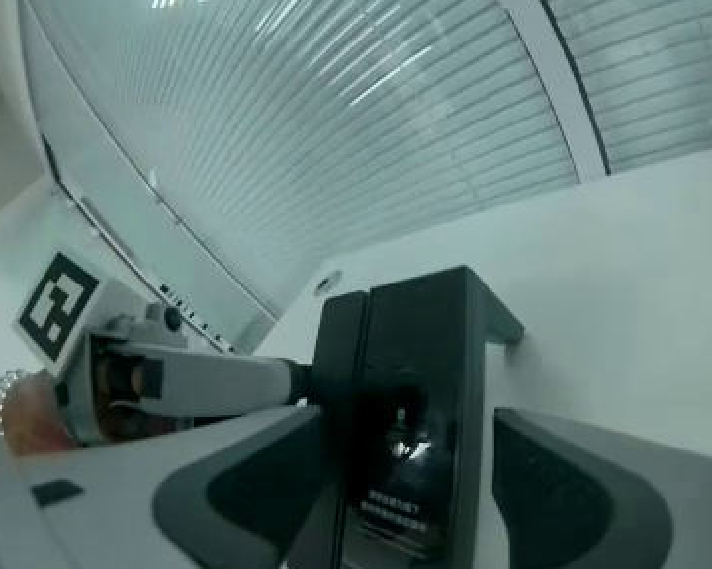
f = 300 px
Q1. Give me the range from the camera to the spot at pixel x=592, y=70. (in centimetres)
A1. It's about 20.7 centimetres away.

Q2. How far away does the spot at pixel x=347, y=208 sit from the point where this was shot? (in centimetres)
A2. Roughly 55.7 centimetres from the viewpoint.

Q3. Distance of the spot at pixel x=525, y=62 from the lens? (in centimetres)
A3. Estimated at 25.0 centimetres.

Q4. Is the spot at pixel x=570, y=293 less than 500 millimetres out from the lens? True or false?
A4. True.

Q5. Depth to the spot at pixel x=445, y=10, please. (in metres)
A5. Depth: 0.254 metres.

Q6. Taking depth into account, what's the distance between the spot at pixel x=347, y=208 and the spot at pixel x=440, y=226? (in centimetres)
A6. About 20.1 centimetres, straight-line.

